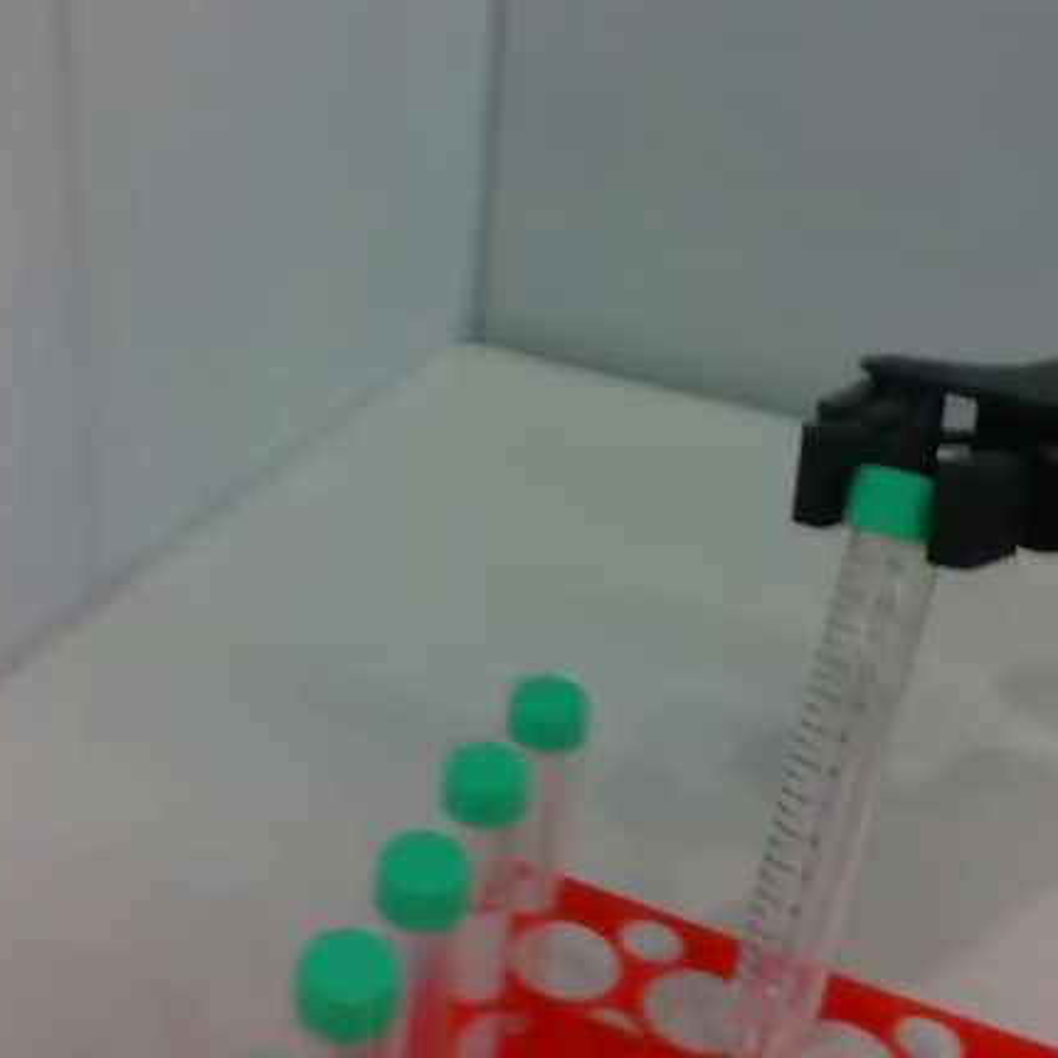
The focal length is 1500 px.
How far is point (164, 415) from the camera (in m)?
0.633
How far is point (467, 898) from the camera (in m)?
0.327
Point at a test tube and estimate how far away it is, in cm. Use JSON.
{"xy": [346, 982], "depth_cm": 29.5}
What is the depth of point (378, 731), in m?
0.564
